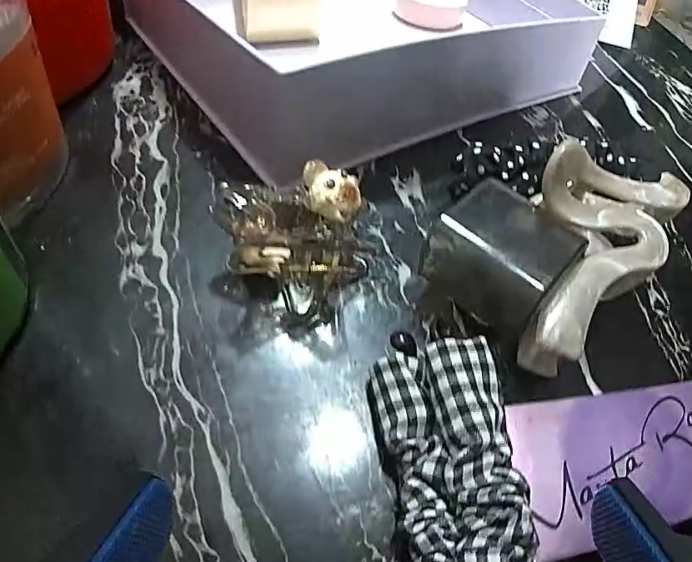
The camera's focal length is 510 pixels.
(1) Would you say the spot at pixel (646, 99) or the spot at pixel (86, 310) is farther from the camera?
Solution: spot at pixel (646, 99)
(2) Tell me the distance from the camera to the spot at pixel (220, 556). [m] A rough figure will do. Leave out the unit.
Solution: 0.13
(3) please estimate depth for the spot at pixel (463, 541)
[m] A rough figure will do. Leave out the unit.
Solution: 0.11
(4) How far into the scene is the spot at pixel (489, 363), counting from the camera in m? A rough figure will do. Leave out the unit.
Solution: 0.14
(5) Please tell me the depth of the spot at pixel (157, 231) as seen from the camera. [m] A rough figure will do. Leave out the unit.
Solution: 0.19
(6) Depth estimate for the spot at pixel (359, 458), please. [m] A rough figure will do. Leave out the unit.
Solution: 0.15
